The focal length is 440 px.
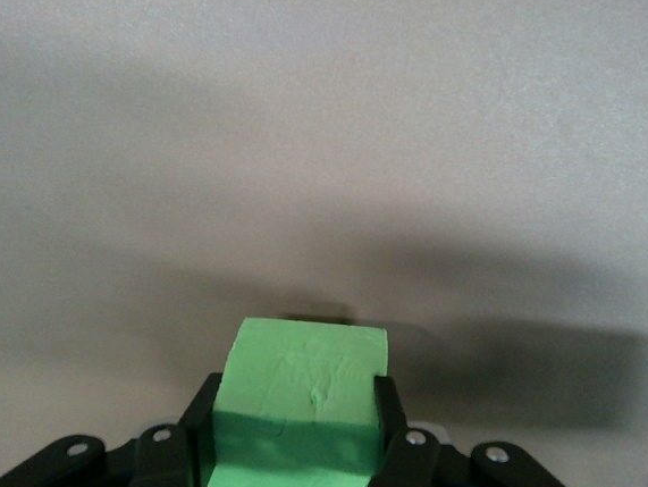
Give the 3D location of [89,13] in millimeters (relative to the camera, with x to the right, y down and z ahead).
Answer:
(-92, -90, 172)

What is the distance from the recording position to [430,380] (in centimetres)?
21.9

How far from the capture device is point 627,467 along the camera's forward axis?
234 millimetres

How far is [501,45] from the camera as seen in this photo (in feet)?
0.571

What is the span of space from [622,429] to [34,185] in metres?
0.311

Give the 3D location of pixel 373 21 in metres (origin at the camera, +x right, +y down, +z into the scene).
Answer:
(0.020, -0.087, 0.172)

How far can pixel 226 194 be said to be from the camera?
193 millimetres

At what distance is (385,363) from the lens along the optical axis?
0.523 ft

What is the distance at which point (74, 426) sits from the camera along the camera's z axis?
23.0cm

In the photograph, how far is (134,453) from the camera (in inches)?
4.45

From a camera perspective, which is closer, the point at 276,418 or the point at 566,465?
the point at 276,418

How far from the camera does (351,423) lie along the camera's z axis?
12.9 centimetres

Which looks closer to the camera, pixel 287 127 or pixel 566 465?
pixel 287 127

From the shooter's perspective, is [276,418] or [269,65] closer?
[276,418]

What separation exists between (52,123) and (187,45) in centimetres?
6.7

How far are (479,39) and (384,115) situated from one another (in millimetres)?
47

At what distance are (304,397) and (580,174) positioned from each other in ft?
0.492

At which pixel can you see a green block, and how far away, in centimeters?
(299, 404), 13.5 centimeters
